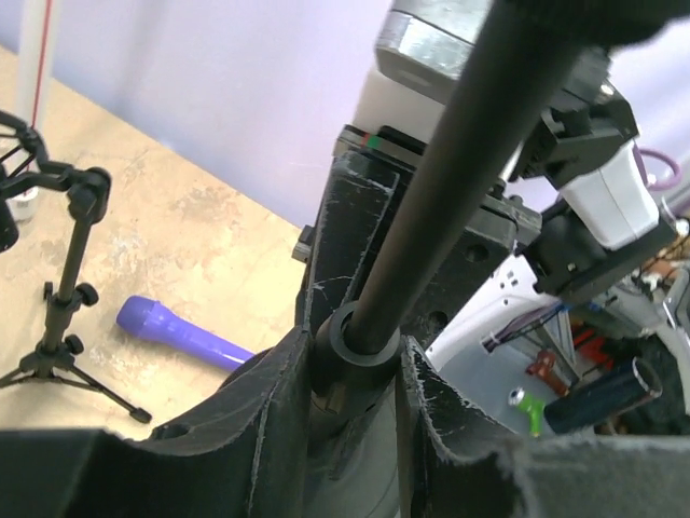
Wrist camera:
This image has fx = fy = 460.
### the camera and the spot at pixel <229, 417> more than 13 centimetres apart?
No

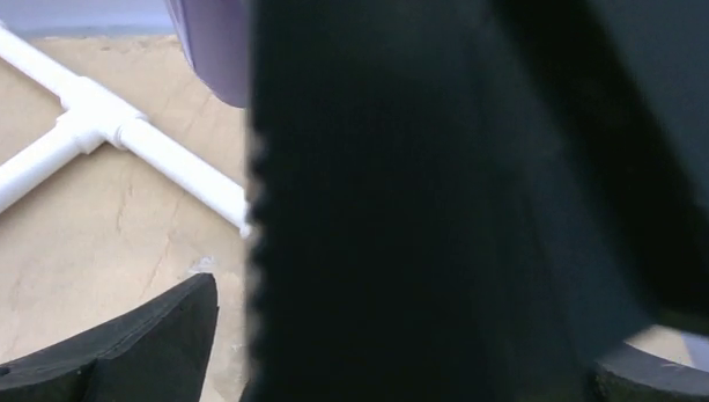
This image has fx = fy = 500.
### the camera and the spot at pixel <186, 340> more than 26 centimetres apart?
No

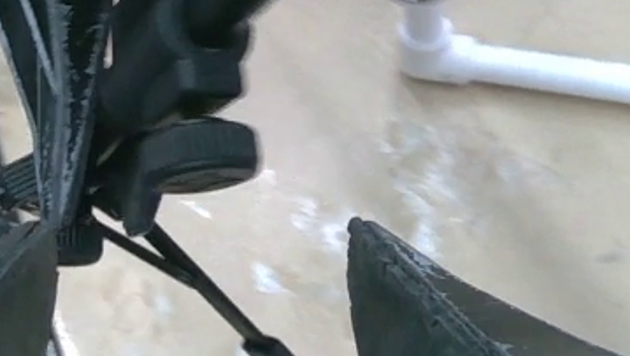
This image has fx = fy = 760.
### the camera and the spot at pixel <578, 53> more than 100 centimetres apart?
No

